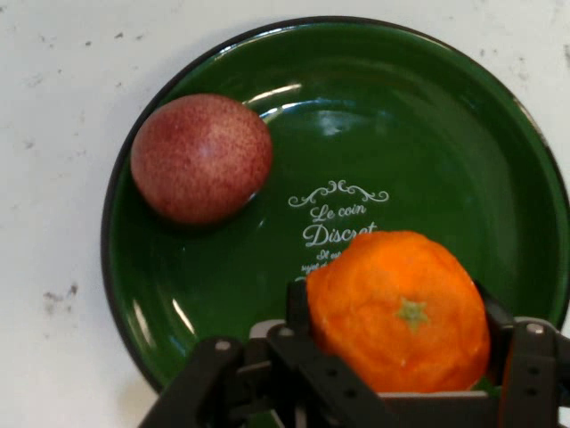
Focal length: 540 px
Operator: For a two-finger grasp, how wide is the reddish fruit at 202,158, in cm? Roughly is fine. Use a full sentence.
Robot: The physical width of the reddish fruit at 202,158 comes out to 6 centimeters.
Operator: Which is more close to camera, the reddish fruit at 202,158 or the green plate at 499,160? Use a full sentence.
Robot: Comparing the reddish fruit at 202,158 with the green plate at 499,160, the nearer to the camera is the reddish fruit.
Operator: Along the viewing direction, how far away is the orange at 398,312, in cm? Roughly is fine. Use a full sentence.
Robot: The depth of the orange at 398,312 is 15 centimeters.
